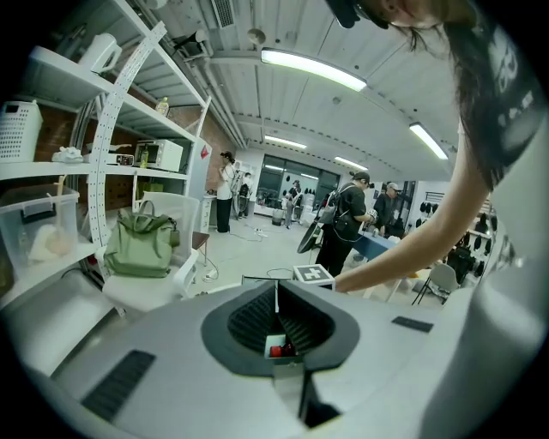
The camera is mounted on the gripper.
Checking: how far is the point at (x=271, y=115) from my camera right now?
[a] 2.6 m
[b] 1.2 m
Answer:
a
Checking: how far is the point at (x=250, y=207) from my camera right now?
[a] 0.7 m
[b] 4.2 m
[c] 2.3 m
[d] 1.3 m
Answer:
b
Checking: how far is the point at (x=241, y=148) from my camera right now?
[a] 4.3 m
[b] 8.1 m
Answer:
a
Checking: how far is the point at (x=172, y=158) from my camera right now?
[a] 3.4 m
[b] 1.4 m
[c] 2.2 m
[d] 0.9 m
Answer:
d
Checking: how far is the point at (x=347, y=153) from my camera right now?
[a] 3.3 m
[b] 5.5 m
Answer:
a
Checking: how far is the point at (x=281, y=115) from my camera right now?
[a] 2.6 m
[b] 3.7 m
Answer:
a
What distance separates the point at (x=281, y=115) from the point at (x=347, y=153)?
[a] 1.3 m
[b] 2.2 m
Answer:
b
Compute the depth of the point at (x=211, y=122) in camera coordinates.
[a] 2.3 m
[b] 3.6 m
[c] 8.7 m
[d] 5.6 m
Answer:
a
